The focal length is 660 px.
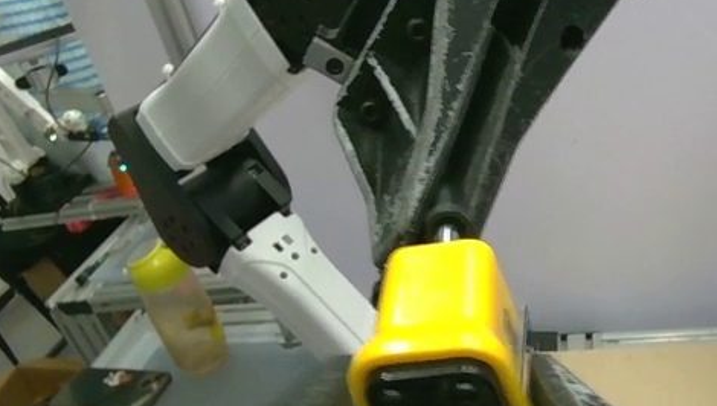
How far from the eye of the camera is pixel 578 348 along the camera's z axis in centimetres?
74.6

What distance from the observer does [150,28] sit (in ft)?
3.029

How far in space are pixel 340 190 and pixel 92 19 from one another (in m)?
0.441

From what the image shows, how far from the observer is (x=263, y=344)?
0.886 m

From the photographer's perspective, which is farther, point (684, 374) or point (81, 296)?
point (81, 296)

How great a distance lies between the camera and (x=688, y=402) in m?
0.610

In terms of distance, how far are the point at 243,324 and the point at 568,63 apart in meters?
0.812

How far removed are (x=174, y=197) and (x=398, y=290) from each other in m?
0.396

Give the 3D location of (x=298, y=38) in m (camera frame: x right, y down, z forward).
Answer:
(-0.028, -0.081, 0.344)

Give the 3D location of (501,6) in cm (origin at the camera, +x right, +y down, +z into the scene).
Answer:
(4.0, -5.4, 18.5)

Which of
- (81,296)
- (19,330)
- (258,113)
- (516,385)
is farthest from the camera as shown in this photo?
(19,330)

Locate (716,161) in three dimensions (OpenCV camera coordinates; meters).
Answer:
(0.369, -0.045, 0.646)

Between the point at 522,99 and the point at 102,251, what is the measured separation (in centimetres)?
131.6

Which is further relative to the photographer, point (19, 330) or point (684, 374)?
point (19, 330)

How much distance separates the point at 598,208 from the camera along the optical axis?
70.9 cm

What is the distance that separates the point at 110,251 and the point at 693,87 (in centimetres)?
110.5

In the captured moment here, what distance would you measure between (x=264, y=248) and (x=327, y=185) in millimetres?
280

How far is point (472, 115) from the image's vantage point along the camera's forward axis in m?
0.172

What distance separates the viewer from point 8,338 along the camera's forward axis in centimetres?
270.0

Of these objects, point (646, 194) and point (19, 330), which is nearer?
point (646, 194)

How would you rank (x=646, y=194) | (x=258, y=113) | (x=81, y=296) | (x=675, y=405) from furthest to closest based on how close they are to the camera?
1. (x=81, y=296)
2. (x=646, y=194)
3. (x=675, y=405)
4. (x=258, y=113)

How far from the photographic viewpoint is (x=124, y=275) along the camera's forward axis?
4.067 ft

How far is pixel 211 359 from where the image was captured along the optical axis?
86.4 cm
